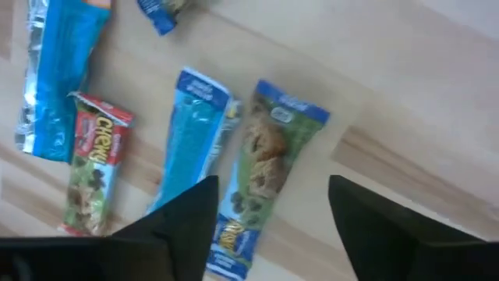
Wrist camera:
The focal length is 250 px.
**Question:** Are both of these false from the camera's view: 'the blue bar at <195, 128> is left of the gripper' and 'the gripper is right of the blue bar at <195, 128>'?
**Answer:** no

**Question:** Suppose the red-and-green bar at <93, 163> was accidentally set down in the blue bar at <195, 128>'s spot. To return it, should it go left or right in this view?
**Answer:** left

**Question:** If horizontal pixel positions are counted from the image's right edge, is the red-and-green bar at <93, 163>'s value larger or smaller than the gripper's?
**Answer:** larger

